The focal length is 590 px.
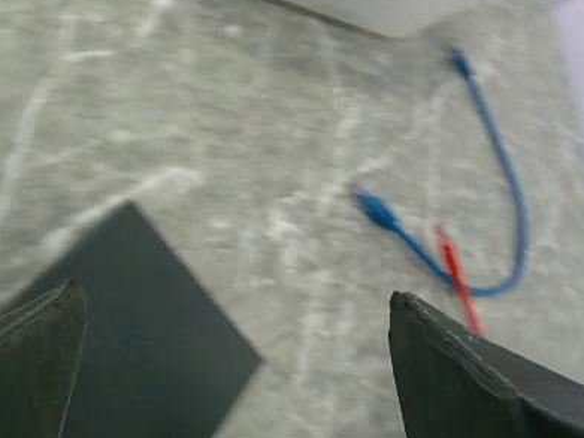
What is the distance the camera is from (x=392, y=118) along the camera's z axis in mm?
467

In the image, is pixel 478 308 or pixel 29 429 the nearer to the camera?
pixel 29 429

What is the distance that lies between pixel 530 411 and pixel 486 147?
1.733 feet

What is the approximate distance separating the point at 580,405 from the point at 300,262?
0.271 meters

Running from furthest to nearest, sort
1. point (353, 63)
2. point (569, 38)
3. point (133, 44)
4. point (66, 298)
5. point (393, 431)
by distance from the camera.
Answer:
point (569, 38)
point (353, 63)
point (393, 431)
point (133, 44)
point (66, 298)

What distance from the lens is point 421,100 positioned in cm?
50.8

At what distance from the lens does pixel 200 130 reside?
0.324 m

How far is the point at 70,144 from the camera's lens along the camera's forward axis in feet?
0.871

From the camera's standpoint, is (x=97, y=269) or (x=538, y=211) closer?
(x=97, y=269)

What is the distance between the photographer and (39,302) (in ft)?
0.408

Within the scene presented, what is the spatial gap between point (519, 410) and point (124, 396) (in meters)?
0.179

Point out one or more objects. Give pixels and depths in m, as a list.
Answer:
- box (129, 378): 0.225 m

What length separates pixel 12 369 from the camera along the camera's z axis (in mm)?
102

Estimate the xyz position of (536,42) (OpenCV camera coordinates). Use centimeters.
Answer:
(31.3, -22.5, 76.8)

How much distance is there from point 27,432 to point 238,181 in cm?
23.2

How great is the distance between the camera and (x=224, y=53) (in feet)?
1.165

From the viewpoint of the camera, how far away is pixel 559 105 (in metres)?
0.758

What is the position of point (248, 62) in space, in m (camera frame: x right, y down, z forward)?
(-0.027, -0.098, 0.367)
